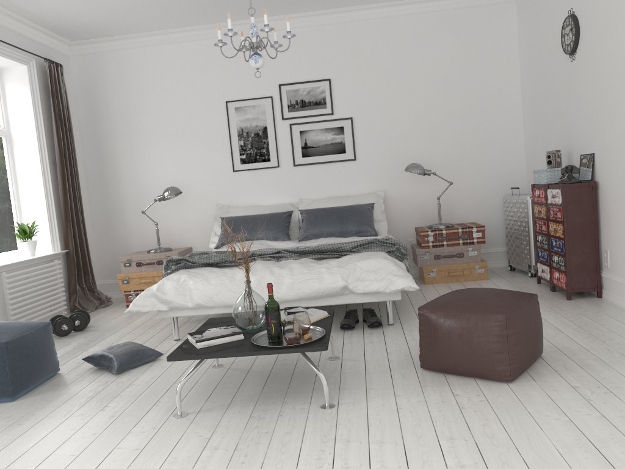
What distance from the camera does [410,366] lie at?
10.4 feet

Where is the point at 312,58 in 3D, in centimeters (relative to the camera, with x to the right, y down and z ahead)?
(0, -199, 612)

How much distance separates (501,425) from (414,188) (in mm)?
4083

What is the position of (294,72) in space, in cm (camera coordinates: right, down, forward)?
(-20, -184, 615)

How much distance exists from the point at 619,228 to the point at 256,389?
9.48ft

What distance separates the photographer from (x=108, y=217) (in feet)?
21.3

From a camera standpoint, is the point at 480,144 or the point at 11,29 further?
the point at 480,144

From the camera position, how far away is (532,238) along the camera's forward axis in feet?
17.4

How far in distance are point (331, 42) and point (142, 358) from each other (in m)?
4.08

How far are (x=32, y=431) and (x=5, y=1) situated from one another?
4022 mm

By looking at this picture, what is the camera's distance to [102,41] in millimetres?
6239

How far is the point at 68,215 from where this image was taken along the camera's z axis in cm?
581

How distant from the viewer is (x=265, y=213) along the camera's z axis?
601 cm

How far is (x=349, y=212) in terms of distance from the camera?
224 inches

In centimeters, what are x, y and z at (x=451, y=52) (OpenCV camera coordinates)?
(154, -202, 599)

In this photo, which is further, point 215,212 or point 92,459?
point 215,212

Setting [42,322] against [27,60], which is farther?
[27,60]

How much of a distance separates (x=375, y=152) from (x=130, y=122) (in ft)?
9.49

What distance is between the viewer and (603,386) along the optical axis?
2.63 meters

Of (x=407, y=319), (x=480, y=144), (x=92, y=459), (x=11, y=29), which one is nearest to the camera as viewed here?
(x=92, y=459)

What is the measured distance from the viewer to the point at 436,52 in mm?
6008

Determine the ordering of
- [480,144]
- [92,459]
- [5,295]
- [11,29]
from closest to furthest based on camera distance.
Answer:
[92,459] < [5,295] < [11,29] < [480,144]

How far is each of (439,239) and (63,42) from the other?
472 cm
